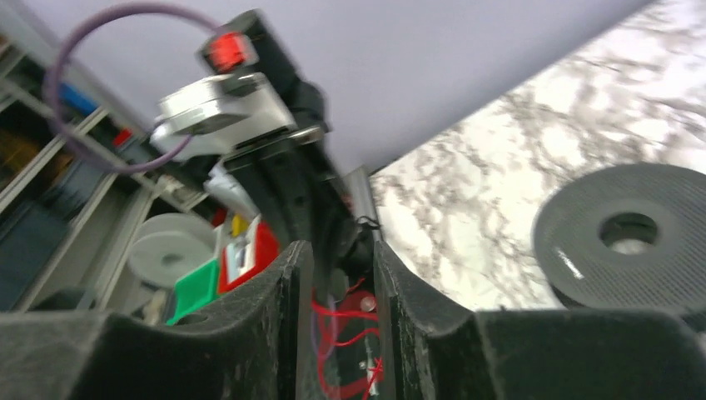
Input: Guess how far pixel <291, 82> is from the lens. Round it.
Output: The camera's distance to pixel <291, 82> comes out to 32 cm.
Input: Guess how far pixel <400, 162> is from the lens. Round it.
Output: The camera's distance to pixel <400, 162> comes out to 82 cm.
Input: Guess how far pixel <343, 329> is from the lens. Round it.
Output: The camera's distance to pixel <343, 329> comes out to 63 cm.
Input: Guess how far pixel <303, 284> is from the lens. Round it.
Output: The camera's distance to pixel <303, 284> comes out to 14 cm.
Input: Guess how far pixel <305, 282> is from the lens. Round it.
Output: The camera's distance to pixel <305, 282> comes out to 14 cm.
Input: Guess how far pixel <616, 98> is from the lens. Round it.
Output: The camera's distance to pixel <616, 98> comes out to 59 cm.
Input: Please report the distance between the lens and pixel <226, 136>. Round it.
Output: The depth at pixel <226, 136> is 26 cm.
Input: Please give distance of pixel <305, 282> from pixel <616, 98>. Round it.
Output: Pixel <305, 282> and pixel <616, 98> are 67 cm apart.
